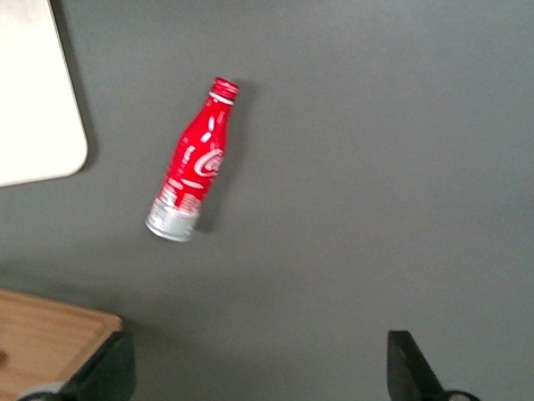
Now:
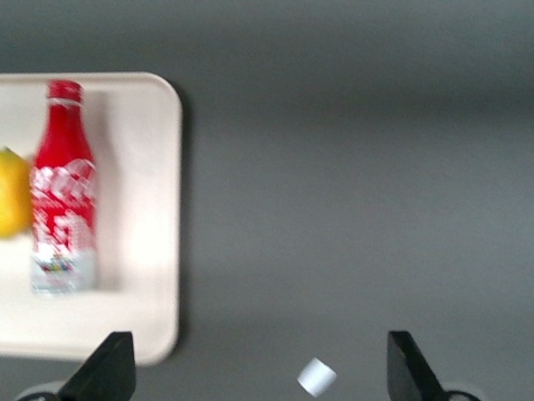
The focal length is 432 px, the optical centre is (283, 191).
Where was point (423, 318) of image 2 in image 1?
[275, 97]
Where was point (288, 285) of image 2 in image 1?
[166, 93]
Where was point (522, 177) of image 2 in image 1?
out of view
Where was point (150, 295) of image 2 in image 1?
[59, 124]
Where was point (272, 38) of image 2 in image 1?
out of view
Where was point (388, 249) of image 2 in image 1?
[237, 47]
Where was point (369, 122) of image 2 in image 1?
out of view
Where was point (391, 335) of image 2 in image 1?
on the gripper
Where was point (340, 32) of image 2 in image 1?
out of view
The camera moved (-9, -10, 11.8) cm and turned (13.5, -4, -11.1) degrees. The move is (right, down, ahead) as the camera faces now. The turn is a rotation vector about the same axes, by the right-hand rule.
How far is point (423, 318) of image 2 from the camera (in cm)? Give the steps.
Same point in image 1: (275, 97)
Lens distortion: small
With the camera's turn undone = (275, 97) rotated by (-13.5, 4, 11.1) degrees = (313, 203)
Shift in y = 203 - 318 = -115 px
Pixels from centre = 203 - 191 = 12 px
Depth = (focal length × move down - pixels from centre × move ahead) / shift = (432 × (-10) - 12 × 11.8) / (-115) = (-4320 - 141.6) / (-115) = -4461.6 / (-115) = 38.8 cm
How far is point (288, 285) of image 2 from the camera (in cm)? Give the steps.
Same point in image 1: (166, 93)
Lens distortion: small
With the camera's turn undone = (166, 93) rotated by (-13.5, 4, 11.1) degrees = (211, 180)
Shift in y = 180 - 285 = -105 px
Pixels from centre = 180 - 191 = -11 px
Depth = (focal length × move down - pixels from centre × move ahead) / shift = (432 × (-10) - (-11) × 11.8) / (-105) = (-4320 - (-129.8)) / (-105) = -4190.2 / (-105) = 39.9 cm
